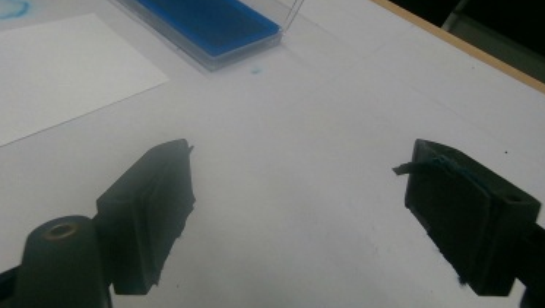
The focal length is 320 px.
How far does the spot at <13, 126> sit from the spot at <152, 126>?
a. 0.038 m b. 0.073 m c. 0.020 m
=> b. 0.073 m
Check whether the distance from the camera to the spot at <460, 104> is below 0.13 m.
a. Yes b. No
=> b. No
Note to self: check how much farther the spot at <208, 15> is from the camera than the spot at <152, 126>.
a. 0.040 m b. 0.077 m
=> b. 0.077 m
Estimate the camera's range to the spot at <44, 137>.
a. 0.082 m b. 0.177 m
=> b. 0.177 m
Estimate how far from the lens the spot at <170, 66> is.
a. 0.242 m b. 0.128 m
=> a. 0.242 m
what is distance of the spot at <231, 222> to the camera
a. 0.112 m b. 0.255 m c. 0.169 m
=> c. 0.169 m
